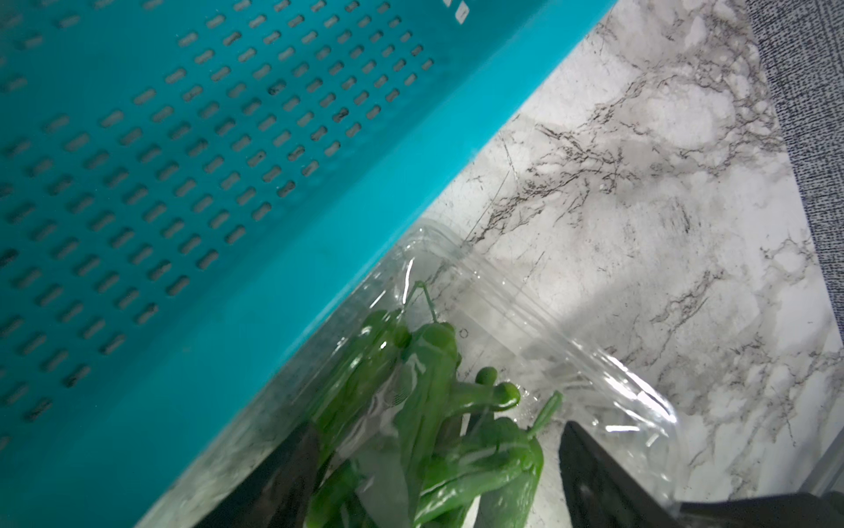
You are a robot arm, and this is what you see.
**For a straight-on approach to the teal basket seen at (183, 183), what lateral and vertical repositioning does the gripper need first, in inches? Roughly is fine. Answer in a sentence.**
The planar move that aligns the end effector with the teal basket seen at (183, 183) is 4 in to the left and 2 in up.

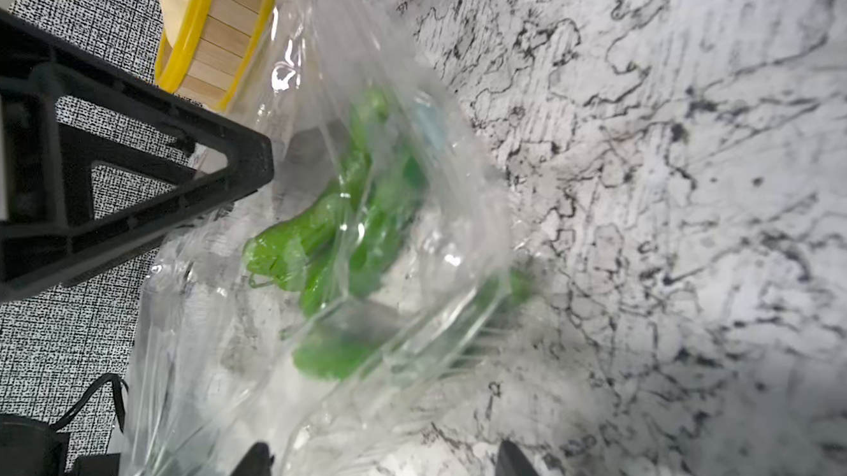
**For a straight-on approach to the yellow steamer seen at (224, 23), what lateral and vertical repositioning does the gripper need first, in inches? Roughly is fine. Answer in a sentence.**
The planar move that aligns the end effector with the yellow steamer seen at (224, 23) is 5 in to the left and 3 in up.

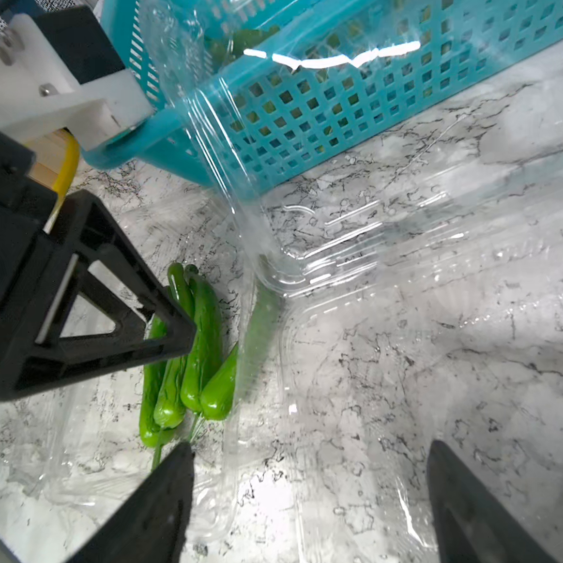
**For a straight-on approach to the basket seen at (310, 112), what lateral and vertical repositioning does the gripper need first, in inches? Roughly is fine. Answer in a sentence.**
The planar move that aligns the end effector with the basket seen at (310, 112) is 0 in to the left and 3 in up.

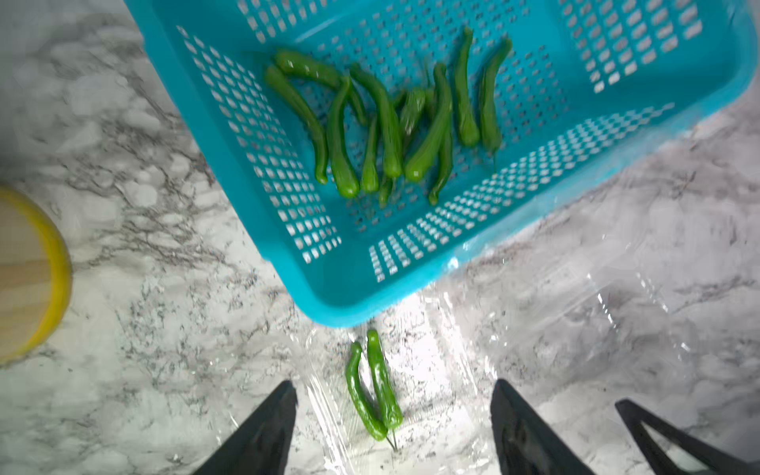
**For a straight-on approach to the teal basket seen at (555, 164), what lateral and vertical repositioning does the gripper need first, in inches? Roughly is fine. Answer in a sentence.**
The planar move that aligns the end effector with the teal basket seen at (555, 164) is 5 in to the right and 2 in up.

